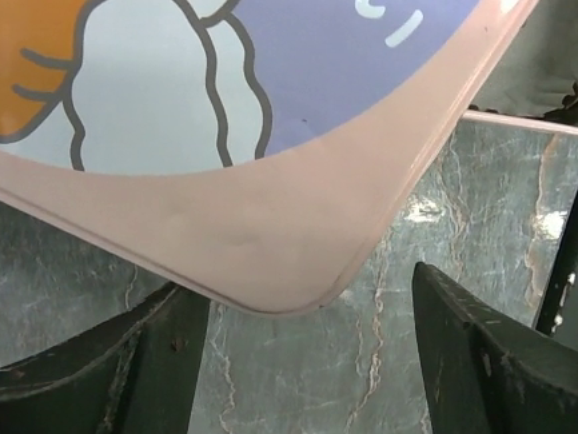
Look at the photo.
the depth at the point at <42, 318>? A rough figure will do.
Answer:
About 0.18 metres from the camera.
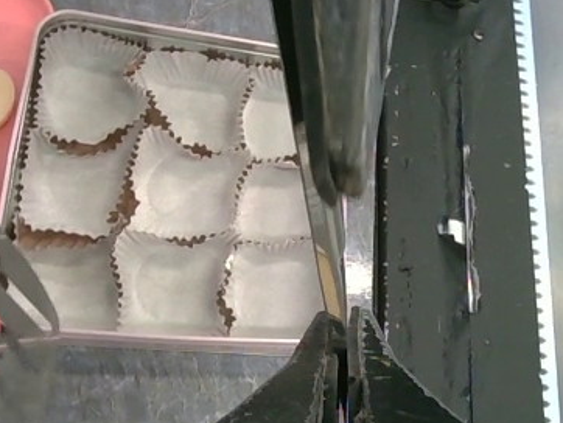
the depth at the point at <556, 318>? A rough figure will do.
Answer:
About 0.41 metres from the camera.
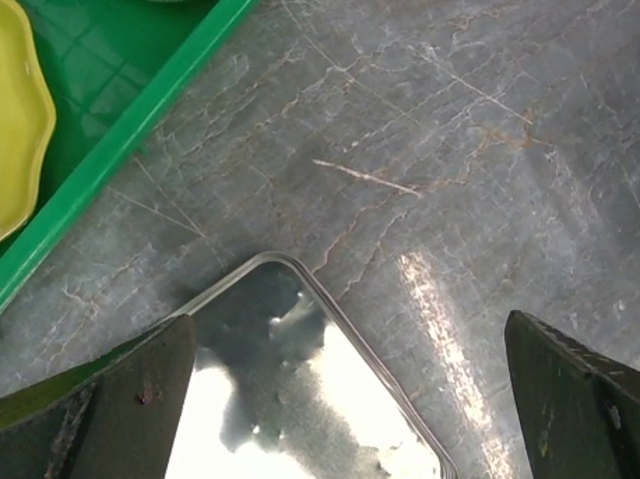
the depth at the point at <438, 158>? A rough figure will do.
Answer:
About 0.33 metres from the camera.
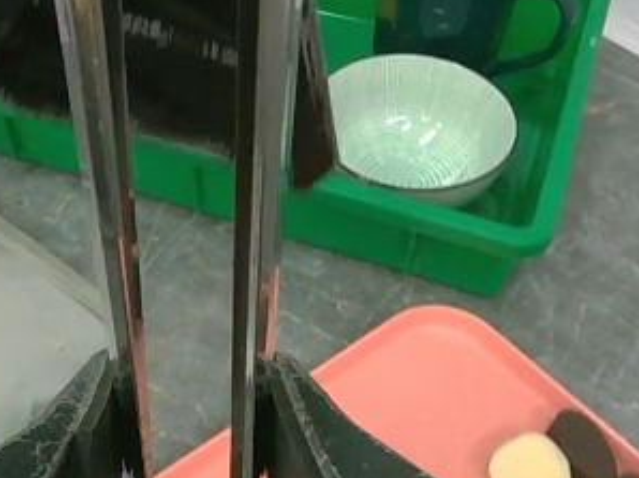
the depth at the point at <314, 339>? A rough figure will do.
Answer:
About 0.44 metres from the camera.
